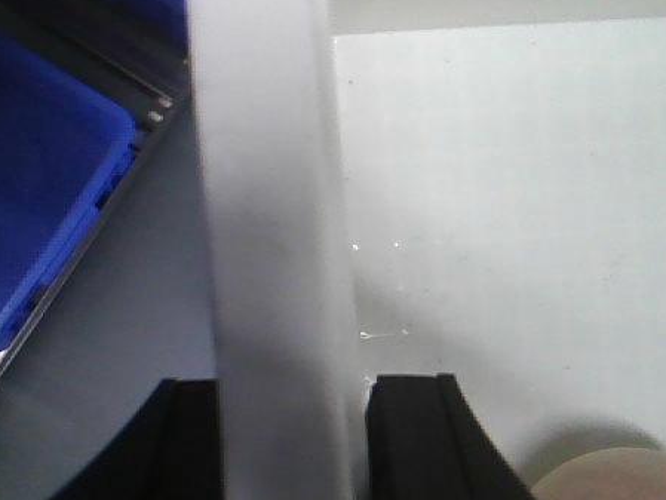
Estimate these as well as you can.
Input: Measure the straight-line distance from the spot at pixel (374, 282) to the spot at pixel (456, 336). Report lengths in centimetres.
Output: 4.0 centimetres
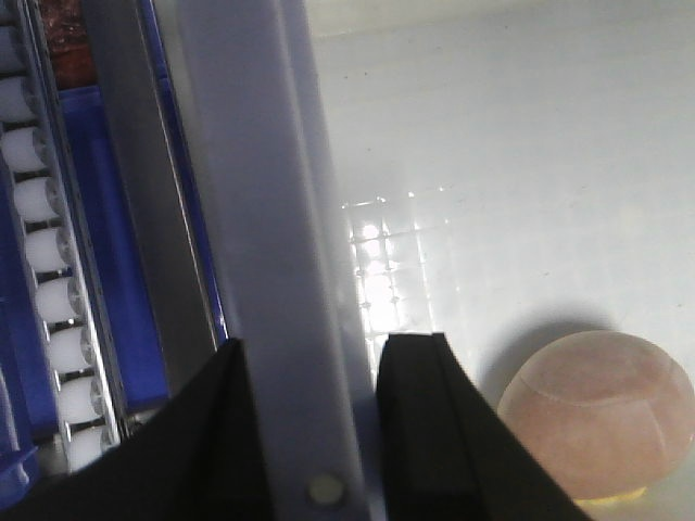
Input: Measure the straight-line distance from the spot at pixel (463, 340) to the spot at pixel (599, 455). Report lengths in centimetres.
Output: 8.5 centimetres
